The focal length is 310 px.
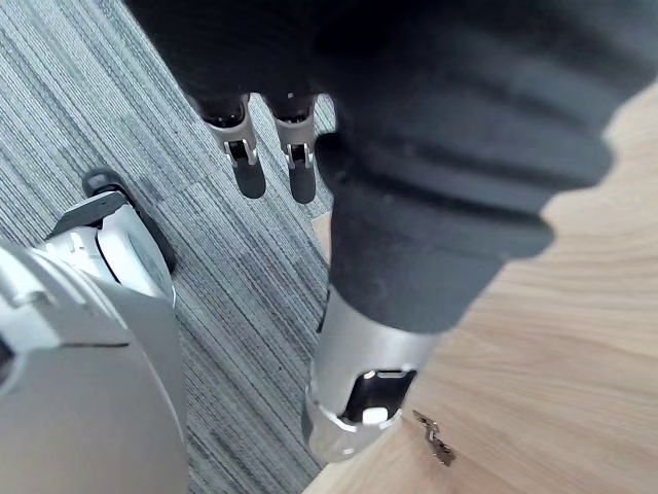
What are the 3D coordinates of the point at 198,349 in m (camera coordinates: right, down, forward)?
(-0.240, 0.161, 0.540)

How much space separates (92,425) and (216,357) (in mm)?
476

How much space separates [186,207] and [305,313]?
0.294 meters

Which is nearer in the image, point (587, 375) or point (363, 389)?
point (363, 389)

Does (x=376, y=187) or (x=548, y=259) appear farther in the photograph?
(x=548, y=259)

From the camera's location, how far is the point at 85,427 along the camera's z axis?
0.105 metres

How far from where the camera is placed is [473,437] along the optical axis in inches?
17.10

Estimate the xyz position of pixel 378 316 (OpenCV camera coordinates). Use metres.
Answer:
(0.007, 0.011, 0.055)

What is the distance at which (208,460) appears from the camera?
0.536 metres

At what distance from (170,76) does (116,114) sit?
11.4 cm

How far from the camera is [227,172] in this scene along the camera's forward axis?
0.578 meters

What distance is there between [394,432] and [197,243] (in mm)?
517

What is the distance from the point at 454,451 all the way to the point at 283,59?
594mm

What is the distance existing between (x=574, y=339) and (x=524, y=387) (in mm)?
94

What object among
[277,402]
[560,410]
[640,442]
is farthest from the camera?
[277,402]

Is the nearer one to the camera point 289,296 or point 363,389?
point 363,389

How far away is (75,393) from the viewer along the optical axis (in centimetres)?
10.9

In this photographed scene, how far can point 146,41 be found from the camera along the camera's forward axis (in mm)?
536

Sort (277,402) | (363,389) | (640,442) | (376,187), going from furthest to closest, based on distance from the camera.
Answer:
1. (277,402)
2. (640,442)
3. (363,389)
4. (376,187)

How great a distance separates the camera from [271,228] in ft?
1.991

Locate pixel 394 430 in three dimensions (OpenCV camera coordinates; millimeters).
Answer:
(112, 342, 611)

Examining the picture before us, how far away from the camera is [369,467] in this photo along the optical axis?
58.7 cm

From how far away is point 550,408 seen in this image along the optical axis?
30.1 centimetres
